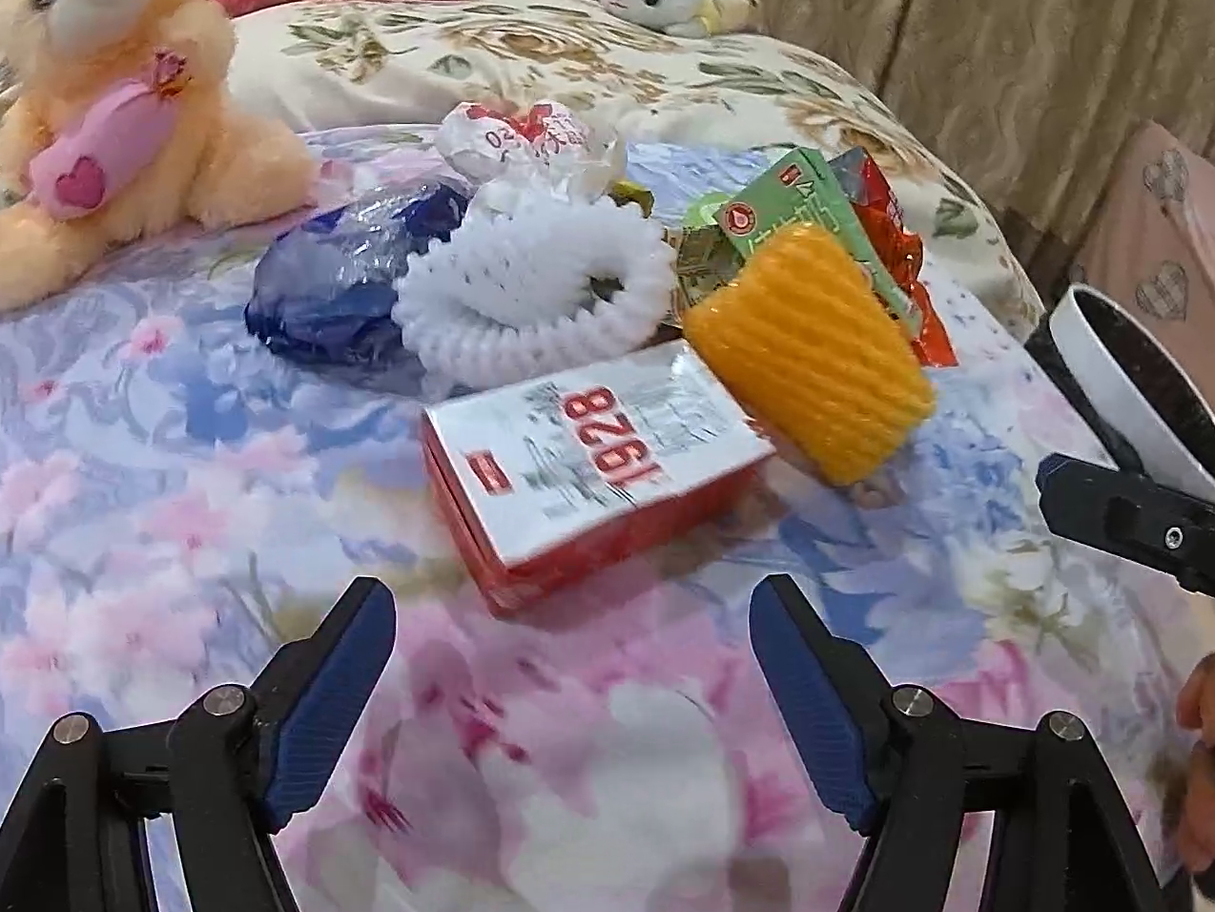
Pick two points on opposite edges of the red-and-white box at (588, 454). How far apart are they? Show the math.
True size ≈ 8.6 cm
Opposite edges: (447, 521), (726, 390)
Apparent size = √((726 - 447)² + (521 - 390)²) = 308 px
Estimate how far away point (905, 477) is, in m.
0.20
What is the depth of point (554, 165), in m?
0.18
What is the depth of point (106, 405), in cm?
17.2
